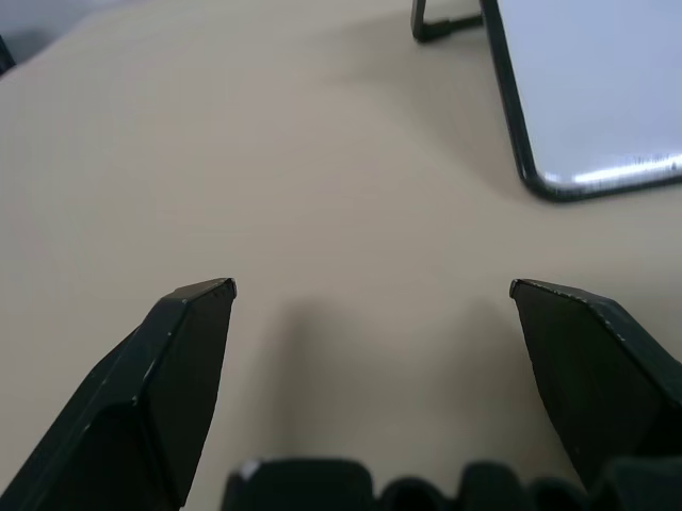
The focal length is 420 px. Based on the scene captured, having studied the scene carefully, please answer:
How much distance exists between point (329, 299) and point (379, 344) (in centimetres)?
2.1

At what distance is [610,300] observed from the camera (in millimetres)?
75

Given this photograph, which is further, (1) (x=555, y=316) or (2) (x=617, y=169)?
(2) (x=617, y=169)

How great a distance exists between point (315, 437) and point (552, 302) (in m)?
0.059

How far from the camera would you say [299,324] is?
0.385ft

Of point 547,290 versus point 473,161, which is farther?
point 473,161

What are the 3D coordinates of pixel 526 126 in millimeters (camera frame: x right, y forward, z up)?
(59, 132, 42)

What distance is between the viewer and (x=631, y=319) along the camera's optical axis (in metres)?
0.070

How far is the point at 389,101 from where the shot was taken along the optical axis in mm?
185

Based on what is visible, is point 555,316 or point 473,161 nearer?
point 555,316

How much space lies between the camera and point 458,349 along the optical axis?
0.102 meters

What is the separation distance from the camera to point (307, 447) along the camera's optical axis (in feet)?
0.312

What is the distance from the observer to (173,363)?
65mm

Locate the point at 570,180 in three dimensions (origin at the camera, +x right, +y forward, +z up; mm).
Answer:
(69, 125, 23)

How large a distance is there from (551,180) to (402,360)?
7.3 cm

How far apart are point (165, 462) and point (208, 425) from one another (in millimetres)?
17

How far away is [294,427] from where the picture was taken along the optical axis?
0.098 meters

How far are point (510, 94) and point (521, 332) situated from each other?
81mm

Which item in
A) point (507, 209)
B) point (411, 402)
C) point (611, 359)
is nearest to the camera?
point (611, 359)

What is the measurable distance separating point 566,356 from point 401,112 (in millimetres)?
128

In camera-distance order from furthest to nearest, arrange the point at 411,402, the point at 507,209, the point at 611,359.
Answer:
the point at 507,209 → the point at 411,402 → the point at 611,359

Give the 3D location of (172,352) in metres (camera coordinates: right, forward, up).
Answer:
(-0.026, 0.065, -0.015)

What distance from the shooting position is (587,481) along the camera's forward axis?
0.072 m
